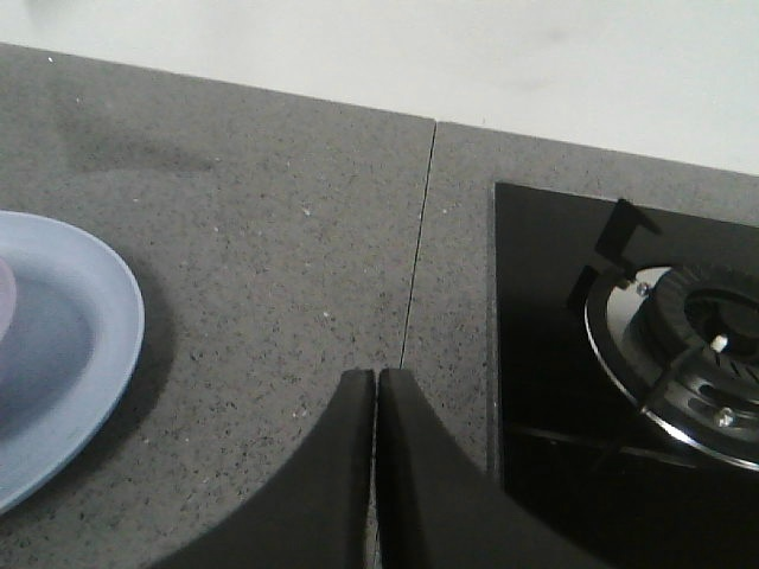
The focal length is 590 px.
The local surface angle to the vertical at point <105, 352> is 62 degrees.
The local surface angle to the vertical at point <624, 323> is 86 degrees.
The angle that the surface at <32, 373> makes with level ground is 1 degree.
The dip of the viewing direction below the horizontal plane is 44 degrees.
